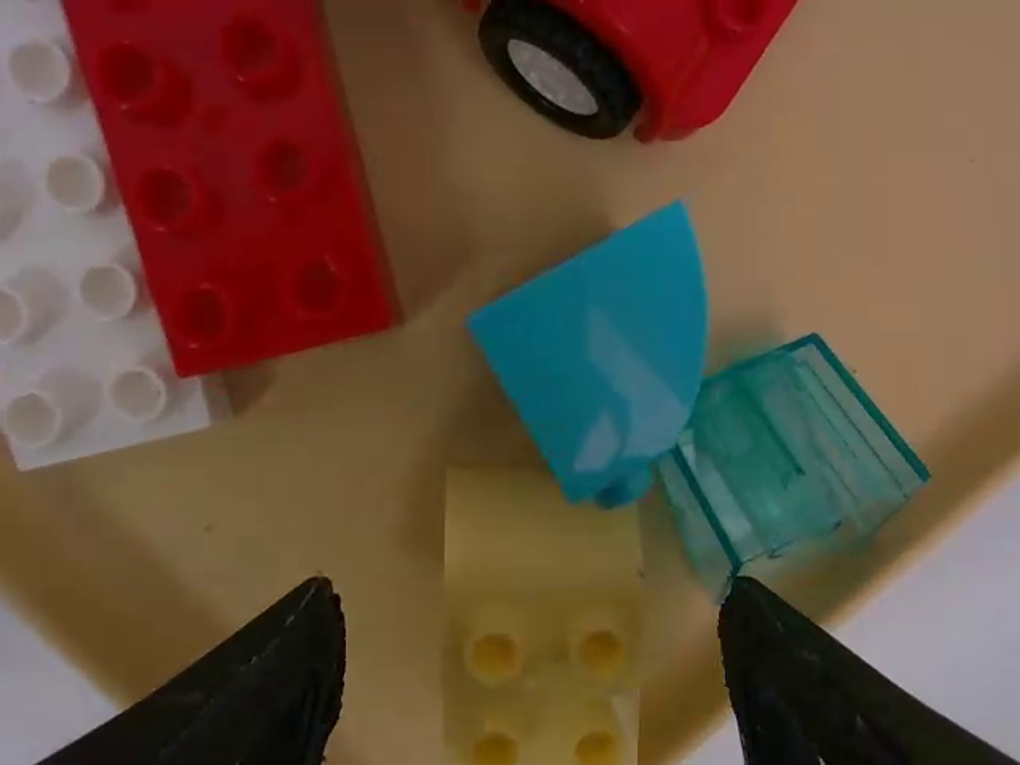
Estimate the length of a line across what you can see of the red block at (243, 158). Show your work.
Real size ≈ 3.2 cm
Edge pixels: (121, 192), (350, 130)
Size in pixels = sqrt((350 - 121)^2 + (192 - 130)^2) = 237 px
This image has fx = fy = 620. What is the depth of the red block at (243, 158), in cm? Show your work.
Distance = focal length * real size / size in pixels = 620 * 3.2 / 237 = 8.4 cm
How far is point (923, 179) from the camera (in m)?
0.115
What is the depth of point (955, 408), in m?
0.120
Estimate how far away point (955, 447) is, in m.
0.120
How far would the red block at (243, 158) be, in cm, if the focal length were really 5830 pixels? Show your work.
Distance = focal length * real size / size in pixels = 5830 * 3.2 / 237 = 78.7 cm
